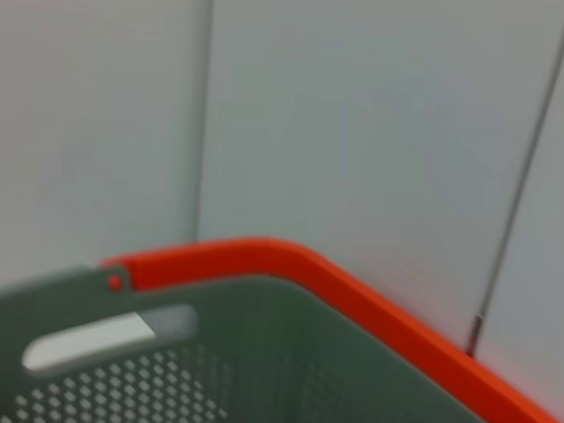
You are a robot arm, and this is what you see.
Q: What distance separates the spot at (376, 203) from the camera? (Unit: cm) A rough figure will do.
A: Approx. 48cm.
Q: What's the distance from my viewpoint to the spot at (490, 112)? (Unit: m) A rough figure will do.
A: Approx. 0.39m.
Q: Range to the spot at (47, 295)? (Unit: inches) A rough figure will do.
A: Approx. 16in.
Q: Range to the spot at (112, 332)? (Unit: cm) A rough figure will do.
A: Approx. 68cm.
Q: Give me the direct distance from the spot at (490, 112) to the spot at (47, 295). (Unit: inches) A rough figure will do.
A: Approx. 10in.
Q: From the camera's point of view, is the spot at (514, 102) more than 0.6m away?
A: No.
